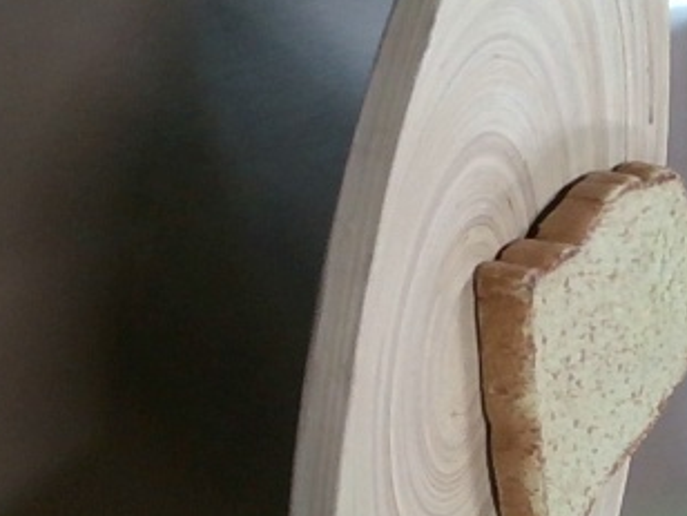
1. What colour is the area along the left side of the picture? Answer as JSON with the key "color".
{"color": "dark grey"}
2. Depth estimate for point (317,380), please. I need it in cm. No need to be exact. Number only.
13
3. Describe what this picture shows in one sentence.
A slice of bread with a browned crust rests against a pale, round-edged wooden board or plate, with a dark surface to the left.
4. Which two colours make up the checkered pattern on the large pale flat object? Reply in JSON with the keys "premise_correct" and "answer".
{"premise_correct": false, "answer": "The pattern is not checkered; it is made of curved, concentric rings."}
